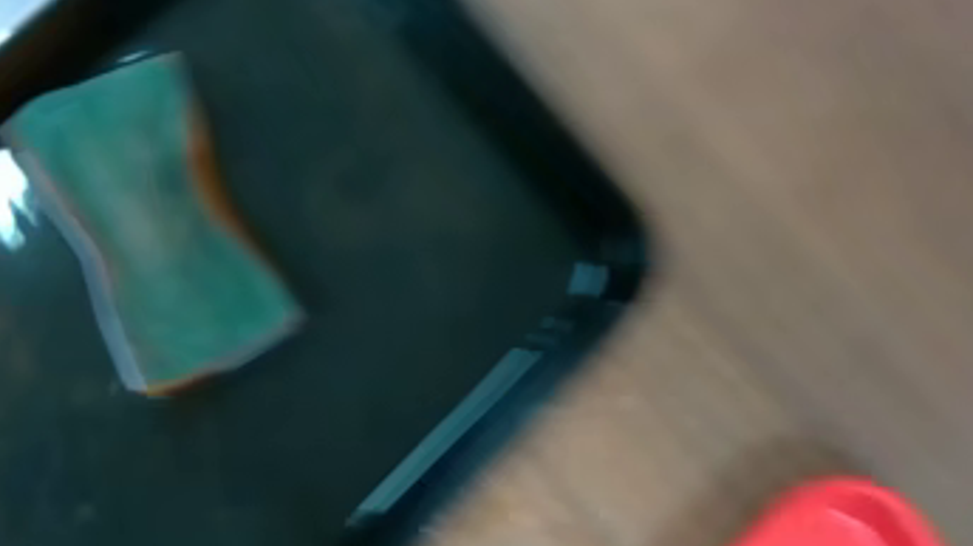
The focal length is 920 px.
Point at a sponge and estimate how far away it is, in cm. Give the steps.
Location: (151, 222)
Endpoints: (85, 84), (223, 372)
Size in the image = √((223 - 85)² + (372 - 84)²) = 319 px
Physical size ≈ 9.2 cm
Depth = focal length × physical size / size in the image = 920 × 9.2 / 319 = 26.5 cm
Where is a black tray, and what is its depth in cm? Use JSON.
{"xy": [448, 165], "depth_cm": 32.3}
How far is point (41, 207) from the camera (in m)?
0.289
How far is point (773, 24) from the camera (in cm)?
36.4
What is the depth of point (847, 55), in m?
0.373
